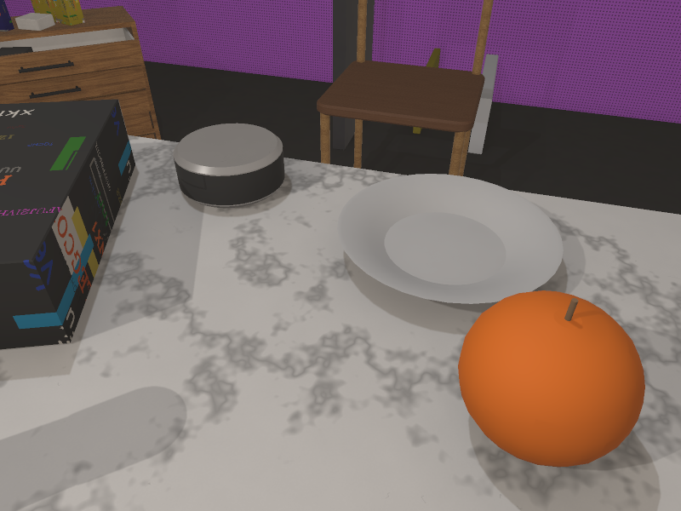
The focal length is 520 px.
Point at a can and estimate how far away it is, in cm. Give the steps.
Pixel: (230, 164)
Endpoints: (176, 169), (283, 162)
Apparent size = √((283 − 176)² + (169 − 162)²) = 107 px
Actual size ≈ 8.0 cm
Depth = focal length × actual size / apparent size = 520 × 8.0 / 107 = 38.9 cm
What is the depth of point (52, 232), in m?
0.28
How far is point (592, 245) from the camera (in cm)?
36.4
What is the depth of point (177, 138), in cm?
230.7
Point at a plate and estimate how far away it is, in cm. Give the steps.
Pixel: (449, 238)
Endpoints: (338, 219), (561, 257)
Apparent size = √((561 − 338)² + (257 − 219)²) = 226 px
Actual size ≈ 14.5 cm
Depth = focal length × actual size / apparent size = 520 × 14.5 / 226 = 33.4 cm
